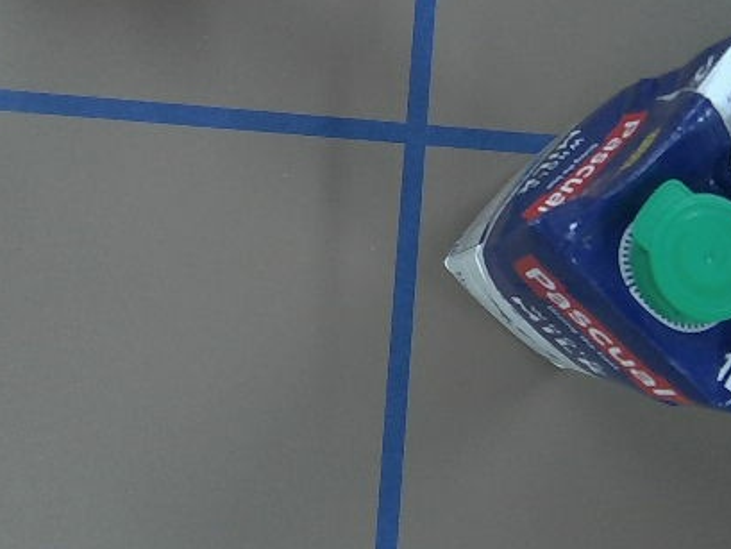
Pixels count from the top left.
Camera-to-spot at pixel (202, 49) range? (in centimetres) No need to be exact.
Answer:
39
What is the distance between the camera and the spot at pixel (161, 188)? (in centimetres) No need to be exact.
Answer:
39
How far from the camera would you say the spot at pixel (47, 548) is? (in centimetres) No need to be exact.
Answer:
38
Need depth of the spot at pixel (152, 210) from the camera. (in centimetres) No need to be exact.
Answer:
38
